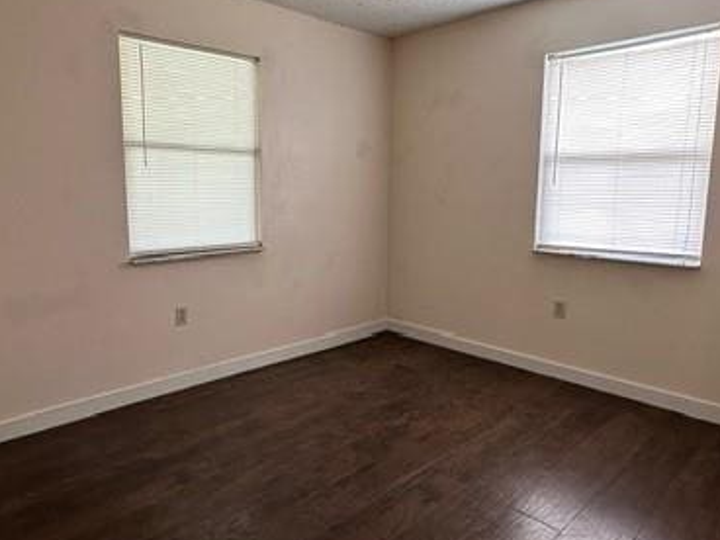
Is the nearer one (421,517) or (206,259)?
(421,517)

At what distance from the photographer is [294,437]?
2653 mm

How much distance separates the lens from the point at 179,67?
9.66 ft

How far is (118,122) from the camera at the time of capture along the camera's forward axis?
107 inches

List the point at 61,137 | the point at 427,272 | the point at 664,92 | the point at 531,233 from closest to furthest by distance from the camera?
the point at 61,137 → the point at 664,92 → the point at 531,233 → the point at 427,272

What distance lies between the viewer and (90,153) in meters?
2.63

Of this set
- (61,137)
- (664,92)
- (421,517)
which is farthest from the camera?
(664,92)

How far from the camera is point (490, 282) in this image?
3.84 meters

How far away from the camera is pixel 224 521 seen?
78.4 inches

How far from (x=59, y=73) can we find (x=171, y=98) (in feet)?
2.01

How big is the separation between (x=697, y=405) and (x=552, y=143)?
1.74 m

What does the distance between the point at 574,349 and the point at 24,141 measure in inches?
134

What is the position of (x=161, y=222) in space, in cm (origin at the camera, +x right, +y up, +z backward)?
(-120, 29, -301)

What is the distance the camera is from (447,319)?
4.15m

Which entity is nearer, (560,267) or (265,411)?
(265,411)

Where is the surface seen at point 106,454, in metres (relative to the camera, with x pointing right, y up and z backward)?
(-1.22, -0.88, -2.42)

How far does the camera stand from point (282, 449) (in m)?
2.54

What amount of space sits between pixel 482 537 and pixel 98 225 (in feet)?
7.75

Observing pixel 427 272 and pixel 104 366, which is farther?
pixel 427 272

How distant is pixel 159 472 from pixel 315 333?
1.87m

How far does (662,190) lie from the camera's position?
3.04m

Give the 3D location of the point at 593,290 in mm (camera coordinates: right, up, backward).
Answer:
(1445, -123, -3355)

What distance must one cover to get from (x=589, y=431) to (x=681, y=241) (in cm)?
117
